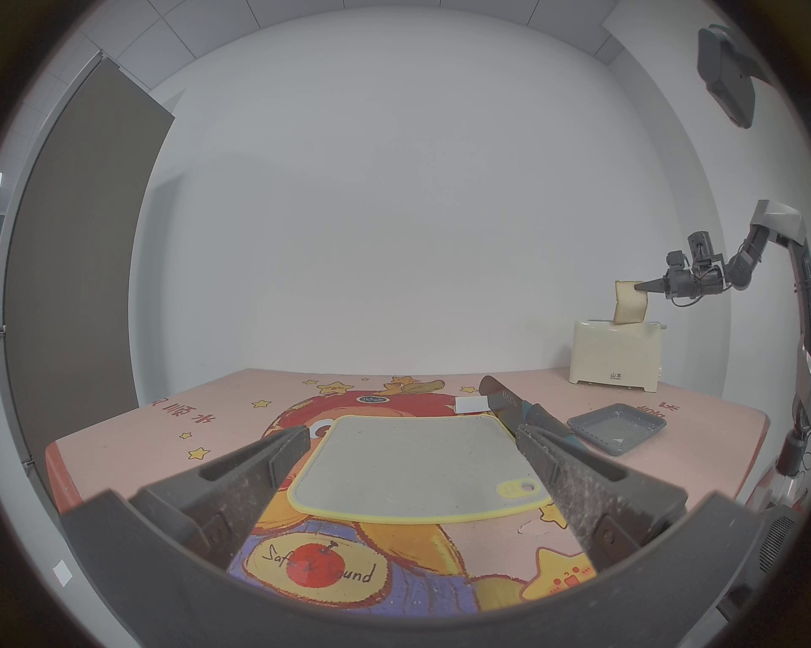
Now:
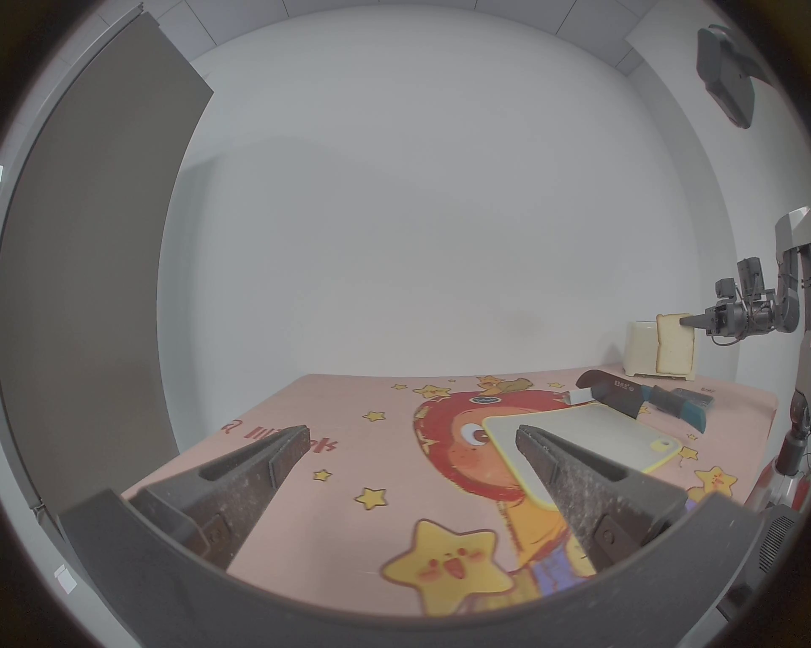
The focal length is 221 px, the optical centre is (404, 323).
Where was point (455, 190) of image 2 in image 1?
[378, 192]
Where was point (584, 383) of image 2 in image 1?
[484, 390]
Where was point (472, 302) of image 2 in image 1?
[390, 301]
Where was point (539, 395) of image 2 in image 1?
[436, 399]
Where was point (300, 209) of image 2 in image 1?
[242, 221]
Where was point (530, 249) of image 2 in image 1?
[458, 245]
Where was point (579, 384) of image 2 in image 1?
[481, 390]
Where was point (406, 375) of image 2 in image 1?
[327, 372]
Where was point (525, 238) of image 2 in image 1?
[452, 233]
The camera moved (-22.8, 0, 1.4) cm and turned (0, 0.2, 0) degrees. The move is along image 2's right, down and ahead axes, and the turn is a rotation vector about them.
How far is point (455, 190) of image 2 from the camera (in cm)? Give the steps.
Match in image 1: (378, 192)
Lens distortion: too large to triangulate
Estimated depth ≈ 57.6 cm
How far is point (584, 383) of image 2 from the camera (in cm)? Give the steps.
Match in image 1: (484, 390)
Lens distortion: too large to triangulate
Estimated depth ≈ 36.7 cm
